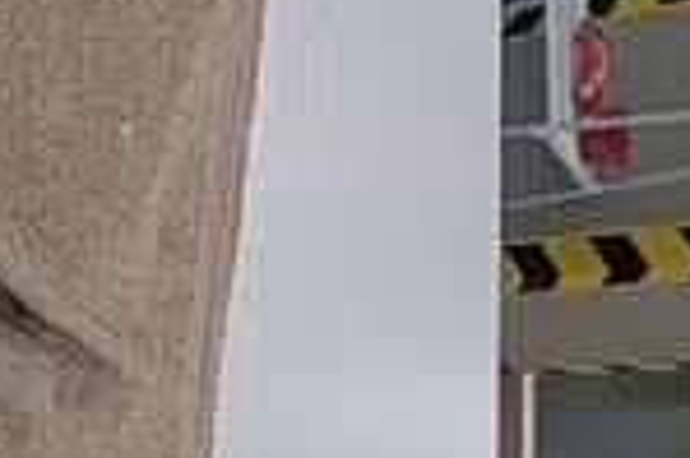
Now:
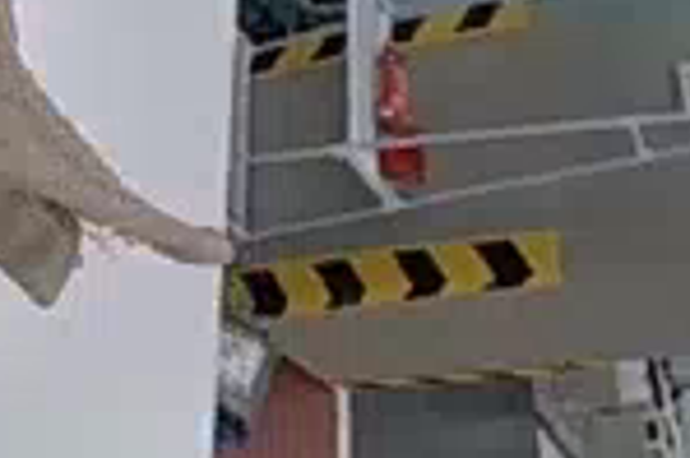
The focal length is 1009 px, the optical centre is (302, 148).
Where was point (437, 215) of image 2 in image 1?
[641, 198]
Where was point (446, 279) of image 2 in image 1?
[649, 266]
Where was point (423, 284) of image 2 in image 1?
[624, 270]
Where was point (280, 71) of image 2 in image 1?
hidden
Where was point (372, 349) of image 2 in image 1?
[563, 335]
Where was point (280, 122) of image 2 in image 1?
hidden
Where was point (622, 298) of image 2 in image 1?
out of view
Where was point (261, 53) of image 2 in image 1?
hidden
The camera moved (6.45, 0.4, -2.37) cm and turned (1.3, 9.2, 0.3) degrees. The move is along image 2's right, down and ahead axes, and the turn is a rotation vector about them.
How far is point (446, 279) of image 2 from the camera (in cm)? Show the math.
Match in image 1: (649, 266)
Lens distortion: small
Without the rotation = (649, 266) rotated by (-1.3, -9.2, -0.3) degrees = (477, 283)
Disparity in x = 477 − 446 = 31 px
Pixels from centre = 477 − 302 = 175 px
Depth = (focal length × move right − pixels from centre × move ahead) / disparity = (1009 × 6.45 − 175 × (-2.37)) / 31 = (6508.05 − (-414.75)) / 31 = 6922.8 / 31 = 223.3 cm
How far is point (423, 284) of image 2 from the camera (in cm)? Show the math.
Match in image 1: (624, 270)
Lens distortion: small
Without the rotation = (624, 270) rotated by (-1.3, -9.2, -0.3) degrees = (454, 287)
Disparity in x = 454 − 423 = 31 px
Pixels from centre = 454 − 302 = 152 px
Depth = (focal length × move right − pixels from centre × move ahead) / disparity = (1009 × 6.45 − 152 × (-2.37)) / 31 = (6508.05 − (-360.24)) / 31 = 6868.29 / 31 = 221.6 cm
